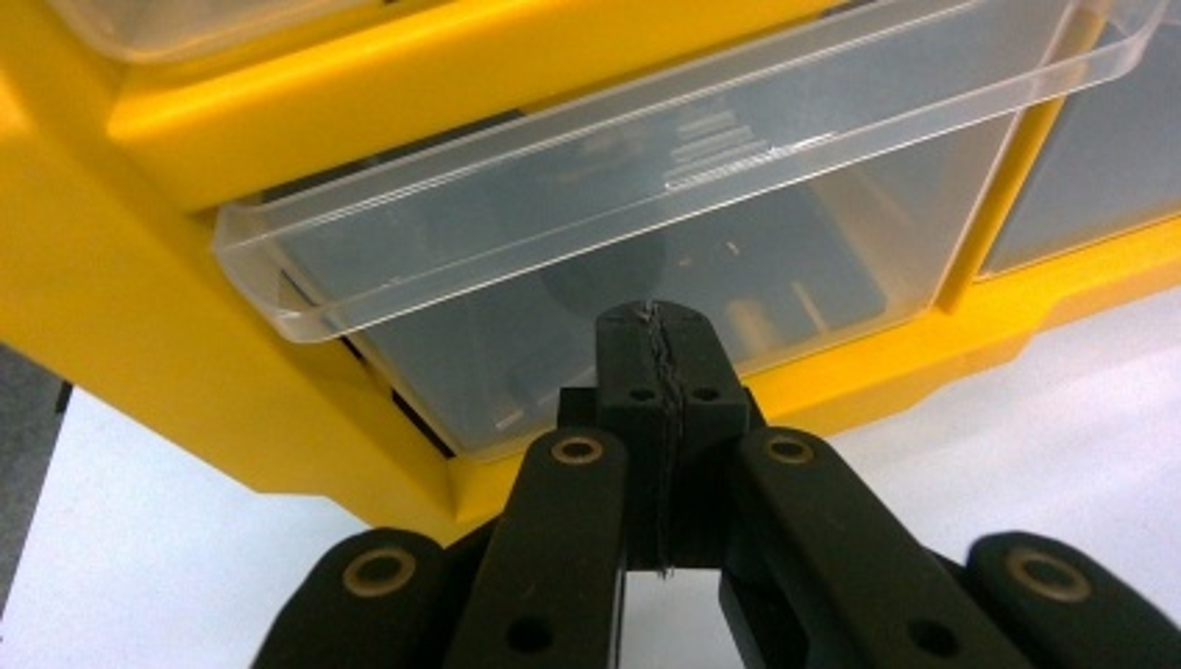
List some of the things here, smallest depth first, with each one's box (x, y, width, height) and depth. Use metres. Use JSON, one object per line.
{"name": "yellow plastic storage cabinet", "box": [0, 0, 1178, 541], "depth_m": 0.063}
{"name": "clear plastic drawer", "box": [214, 0, 950, 454], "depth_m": 0.096}

